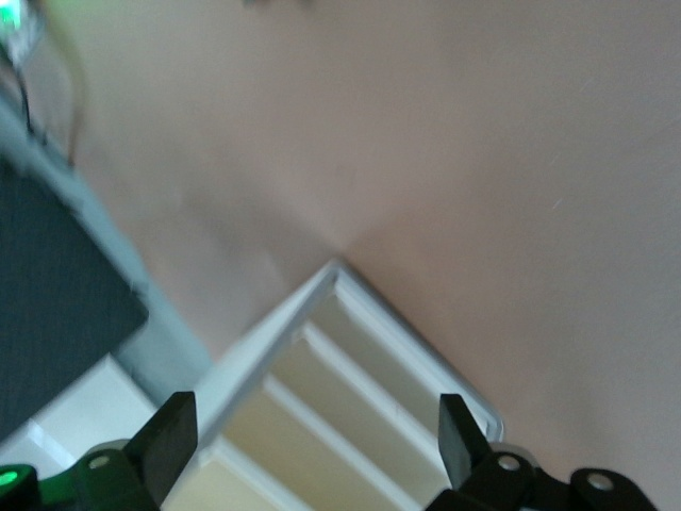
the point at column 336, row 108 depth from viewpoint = 35.4 cm
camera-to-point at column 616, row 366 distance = 36.7 cm
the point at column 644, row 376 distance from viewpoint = 35.7 cm
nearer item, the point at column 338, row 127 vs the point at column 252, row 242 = The point at column 338, row 127
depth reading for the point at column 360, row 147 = 36.6 cm
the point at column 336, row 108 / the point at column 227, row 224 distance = 24.5 cm
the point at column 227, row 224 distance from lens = 53.4 cm
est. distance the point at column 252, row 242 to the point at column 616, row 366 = 41.4 cm
